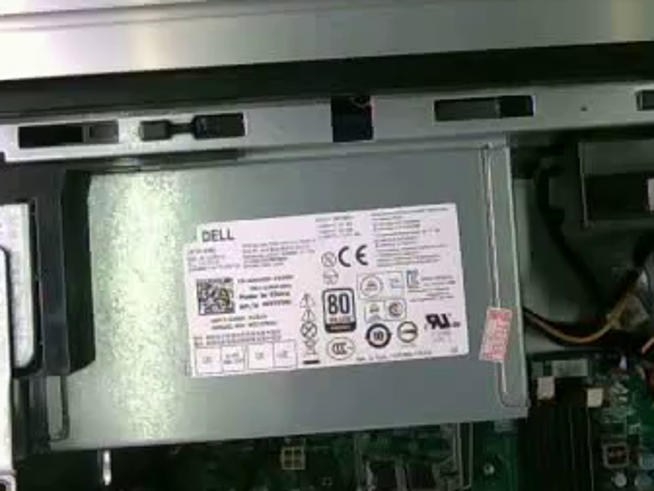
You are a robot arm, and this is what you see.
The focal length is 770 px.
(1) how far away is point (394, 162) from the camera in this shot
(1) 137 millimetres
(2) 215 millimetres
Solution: 2
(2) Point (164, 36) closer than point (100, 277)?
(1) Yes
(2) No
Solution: 2
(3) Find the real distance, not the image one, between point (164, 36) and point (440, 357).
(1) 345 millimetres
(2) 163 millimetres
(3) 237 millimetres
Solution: 3
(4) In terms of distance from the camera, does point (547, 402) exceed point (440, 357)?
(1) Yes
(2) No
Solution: 1
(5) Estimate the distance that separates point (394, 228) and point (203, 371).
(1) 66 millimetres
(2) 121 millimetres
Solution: 1
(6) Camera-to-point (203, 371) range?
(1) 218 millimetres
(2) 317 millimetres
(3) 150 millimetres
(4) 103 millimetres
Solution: 1
